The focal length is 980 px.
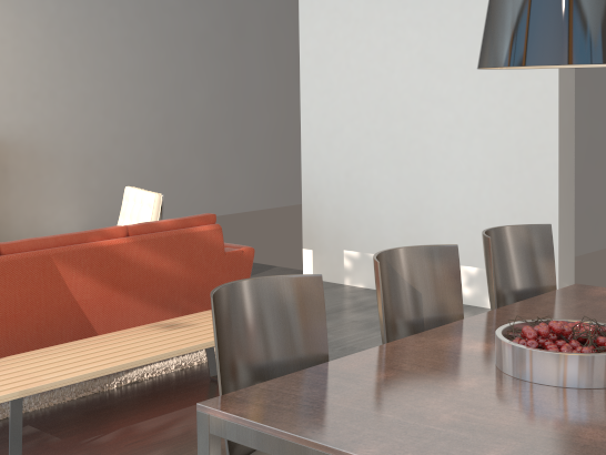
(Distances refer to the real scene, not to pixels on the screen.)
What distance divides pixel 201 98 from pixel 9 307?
24.5 ft

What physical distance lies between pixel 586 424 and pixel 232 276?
3371 mm

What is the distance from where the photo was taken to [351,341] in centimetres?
615

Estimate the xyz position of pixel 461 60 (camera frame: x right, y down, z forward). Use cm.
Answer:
(111, -117, 693)

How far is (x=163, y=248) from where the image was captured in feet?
17.2

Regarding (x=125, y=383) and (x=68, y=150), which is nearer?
(x=125, y=383)

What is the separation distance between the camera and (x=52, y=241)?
480 cm

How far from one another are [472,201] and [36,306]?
11.2ft

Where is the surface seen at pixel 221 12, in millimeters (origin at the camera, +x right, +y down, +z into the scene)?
(-999, -2641, 11928)

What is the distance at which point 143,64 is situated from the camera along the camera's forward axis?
36.4 feet

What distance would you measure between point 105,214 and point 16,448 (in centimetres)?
704

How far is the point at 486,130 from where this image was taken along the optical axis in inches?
270

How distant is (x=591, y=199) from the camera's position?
30.2 ft

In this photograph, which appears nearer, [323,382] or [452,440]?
[452,440]

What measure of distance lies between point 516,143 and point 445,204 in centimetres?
73

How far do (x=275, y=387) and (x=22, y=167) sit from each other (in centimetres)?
782

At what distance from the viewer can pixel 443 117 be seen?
279 inches

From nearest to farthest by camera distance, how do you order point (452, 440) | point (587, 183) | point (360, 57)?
point (452, 440) < point (360, 57) < point (587, 183)

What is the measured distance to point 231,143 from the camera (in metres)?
12.3

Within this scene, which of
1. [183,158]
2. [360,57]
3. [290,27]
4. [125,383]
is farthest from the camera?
[290,27]

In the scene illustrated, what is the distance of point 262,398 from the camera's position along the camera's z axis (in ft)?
8.94

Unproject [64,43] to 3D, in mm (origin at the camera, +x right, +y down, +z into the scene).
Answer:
(-2544, -1960, 10276)

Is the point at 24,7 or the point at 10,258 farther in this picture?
the point at 24,7
